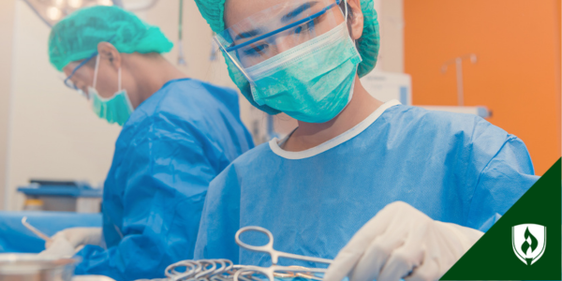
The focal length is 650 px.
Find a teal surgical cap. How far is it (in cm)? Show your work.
Position in the image: (102, 30)
Edge pixels: (49, 38), (160, 31)
Apparent size = √((160 − 49)² + (38 − 31)²) = 111 px
Physical size ≈ 22.9 cm
Distance from the camera = focal length × physical size ÷ apparent size = 650 × 22.9 ÷ 111 = 134.1 cm
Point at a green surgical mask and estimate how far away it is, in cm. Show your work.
Position in the image: (309, 77)
Edge pixels: (255, 100), (359, 55)
Apparent size = √((359 − 255)² + (100 − 55)²) = 113 px
Physical size ≈ 14.9 cm
Distance from the camera = focal length × physical size ÷ apparent size = 650 × 14.9 ÷ 113 = 85.7 cm
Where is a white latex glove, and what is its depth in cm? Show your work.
Position in the image: (78, 236)
Edge pixels: (45, 243), (100, 235)
Apparent size = √((100 − 45)² + (243 − 235)²) = 56 px
Physical size ≈ 11.0 cm
Distance from the camera = focal length × physical size ÷ apparent size = 650 × 11.0 ÷ 56 = 127.7 cm
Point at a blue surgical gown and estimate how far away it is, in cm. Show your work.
Position in the image: (363, 183)
Edge pixels: (203, 216), (524, 149)
Apparent size = √((524 − 203)² + (216 − 149)²) = 328 px
Physical size ≈ 42.4 cm
Distance from the camera = focal length × physical size ÷ apparent size = 650 × 42.4 ÷ 328 = 84.0 cm
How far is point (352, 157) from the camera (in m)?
0.86
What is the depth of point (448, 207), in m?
0.80
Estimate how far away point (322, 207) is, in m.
0.84
